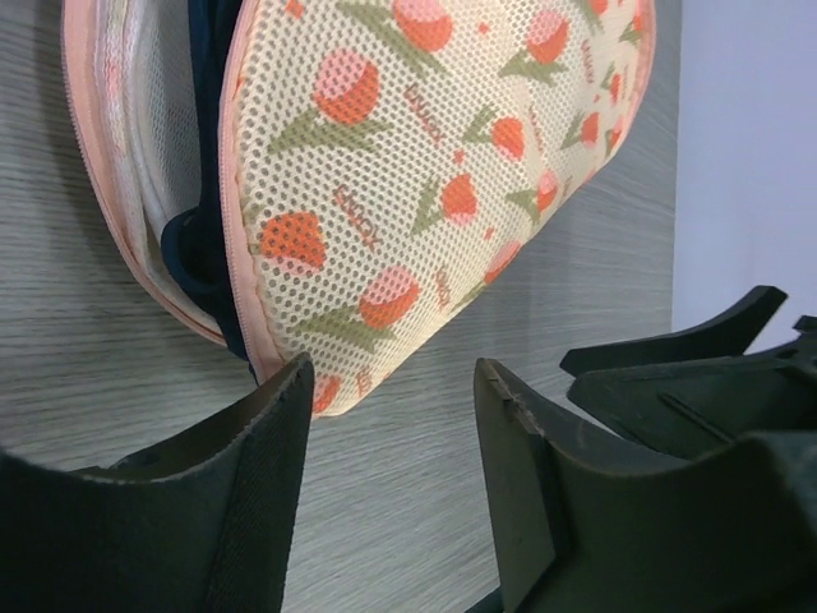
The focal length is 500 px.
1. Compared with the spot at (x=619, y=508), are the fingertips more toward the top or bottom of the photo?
top
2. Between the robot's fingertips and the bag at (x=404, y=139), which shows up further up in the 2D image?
the bag at (x=404, y=139)
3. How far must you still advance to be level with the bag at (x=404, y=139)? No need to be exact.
0.07 metres
